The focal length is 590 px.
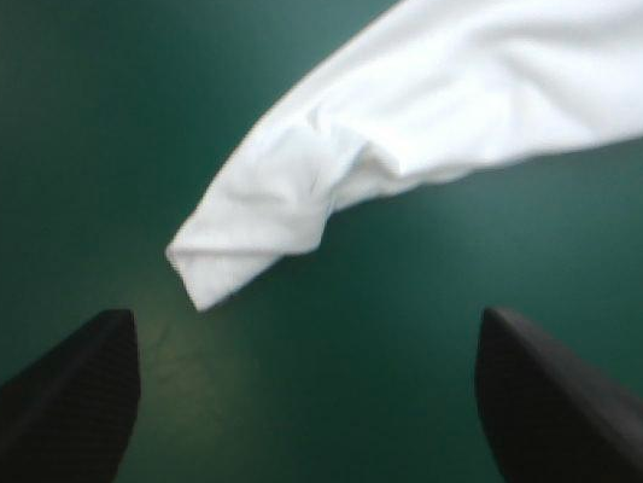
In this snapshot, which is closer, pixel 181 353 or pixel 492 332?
pixel 492 332

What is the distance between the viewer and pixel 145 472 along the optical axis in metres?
0.29

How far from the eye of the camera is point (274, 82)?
0.27 meters

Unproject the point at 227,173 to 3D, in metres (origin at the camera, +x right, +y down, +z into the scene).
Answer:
(-0.042, -0.030, 0.262)

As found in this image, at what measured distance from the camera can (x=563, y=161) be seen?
10.41 inches

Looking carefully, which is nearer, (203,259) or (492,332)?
(492,332)

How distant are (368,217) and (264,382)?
0.294ft

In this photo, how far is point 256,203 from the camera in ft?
0.86

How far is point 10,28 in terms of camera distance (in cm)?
26.4

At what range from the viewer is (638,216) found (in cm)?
26.6

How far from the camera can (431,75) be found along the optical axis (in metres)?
0.25

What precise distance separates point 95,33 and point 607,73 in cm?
22.2

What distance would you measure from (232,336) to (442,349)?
0.10 metres

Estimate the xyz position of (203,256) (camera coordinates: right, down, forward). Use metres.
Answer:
(-0.053, 0.007, 0.269)

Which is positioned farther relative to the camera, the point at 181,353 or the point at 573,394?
the point at 181,353

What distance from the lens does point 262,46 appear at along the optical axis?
0.26m

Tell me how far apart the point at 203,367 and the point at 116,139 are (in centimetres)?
11.3

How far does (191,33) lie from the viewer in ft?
0.86

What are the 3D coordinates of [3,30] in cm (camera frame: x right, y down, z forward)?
(-14.5, -9.6, 26.5)

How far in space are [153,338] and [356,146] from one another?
0.13m

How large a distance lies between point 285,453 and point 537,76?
20.1 cm
